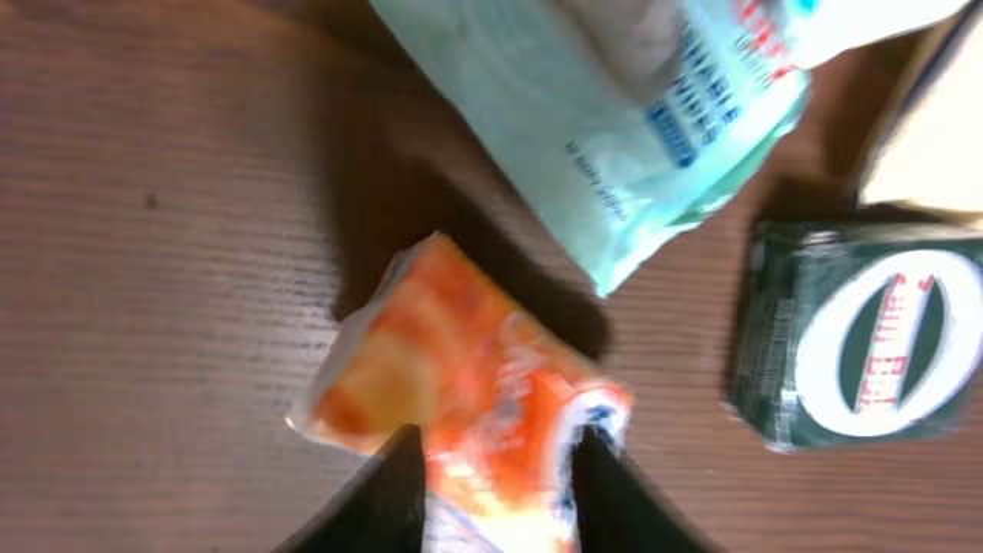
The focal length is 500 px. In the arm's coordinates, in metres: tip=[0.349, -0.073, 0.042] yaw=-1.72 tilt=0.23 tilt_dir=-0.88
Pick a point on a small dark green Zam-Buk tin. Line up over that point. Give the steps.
Small dark green Zam-Buk tin: pixel (862, 331)
Where the gripper would land: (480, 411)
Gap right in the picture ≈ 0.105 m
Gap up in the picture ≈ 0.010 m
Picture right, in the arm's axes = (cos(yaw), sin(yaw)) = (cos(-1.72), sin(-1.72)) = (-0.149, -0.989)
Picture up, in the arm's axes = (-sin(yaw), cos(yaw)) = (0.989, -0.149)
Move = gap right · picture right + gap up · picture up = 0.105 · (-0.149, -0.989) + 0.010 · (0.989, -0.149) = (-0.006, -0.105) m
Target = tip + move = (0.349, -0.073) + (-0.006, -0.105) = (0.343, -0.178) m
Distance to move = √((-0.006)² + (-0.105)²) = 0.105 m
Lined up already (within 0.02 m)? 0.105 ≥ 0.02, so no
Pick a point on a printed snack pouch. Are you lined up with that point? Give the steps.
Printed snack pouch: pixel (446, 363)
Where the gripper would land: (480, 411)
Gap right in the picture ≈ -0.008 m
Gap up in the picture ≈ 0.010 m
Picture right, in the arm's axes = (cos(yaw), sin(yaw)) = (cos(-1.72), sin(-1.72)) = (-0.149, -0.989)
Picture up, in the arm's axes = (-sin(yaw), cos(yaw)) = (0.989, -0.149)
Move = gap right · picture right + gap up · picture up = -0.008 · (-0.149, -0.989) + 0.010 · (0.989, -0.149) = (0.011, 0.006) m
Target = tip + move = (0.349, -0.073) + (0.011, 0.006) = (0.360, -0.067) m
Distance to move = √(0.011² + 0.006²) = 0.013 m
Lined up (within 0.02 m)? 0.013 < 0.02, so yes
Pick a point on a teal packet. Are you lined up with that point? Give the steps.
Teal packet: pixel (622, 168)
Where the gripper would land: (480, 411)
Gap right in the picture ≈ 0.031 m
Gap up in the picture ≈ 0.052 m
Picture right, in the arm's axes = (cos(yaw), sin(yaw)) = (cos(-1.72), sin(-1.72)) = (-0.149, -0.989)
Picture up, in the arm's axes = (-sin(yaw), cos(yaw)) = (0.989, -0.149)
Move = gap right · picture right + gap up · picture up = 0.031 · (-0.149, -0.989) + 0.052 · (0.989, -0.149) = (0.047, -0.038) m
Target = tip + move = (0.349, -0.073) + (0.047, -0.038) = (0.396, -0.111) m
Distance to move = √(0.047² + (-0.038)²) = 0.060 m
Lined up (within 0.02 m)? 0.060 ≥ 0.02, so no
